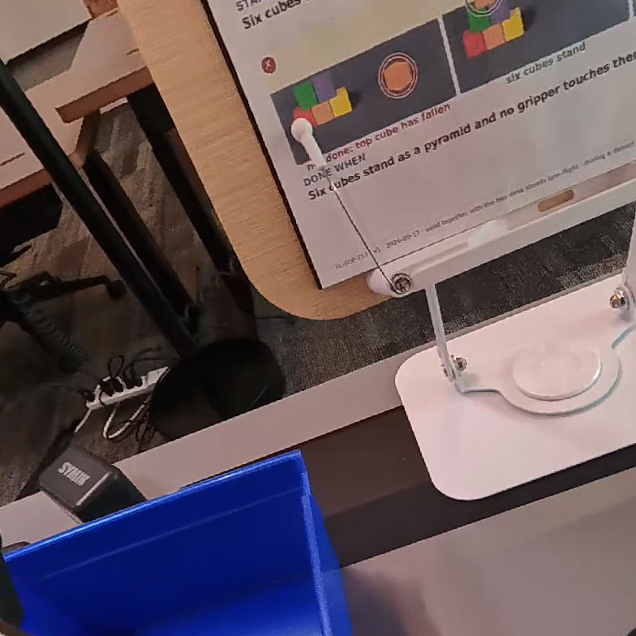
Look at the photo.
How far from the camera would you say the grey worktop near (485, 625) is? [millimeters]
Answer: about 349 mm
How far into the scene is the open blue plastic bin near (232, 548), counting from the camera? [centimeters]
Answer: about 40.5 cm
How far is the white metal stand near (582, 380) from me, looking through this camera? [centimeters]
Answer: about 46.2 cm
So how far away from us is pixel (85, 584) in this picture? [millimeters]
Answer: about 406 mm
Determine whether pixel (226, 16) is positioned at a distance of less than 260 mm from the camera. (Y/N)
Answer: N
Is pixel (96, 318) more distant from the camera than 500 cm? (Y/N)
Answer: N
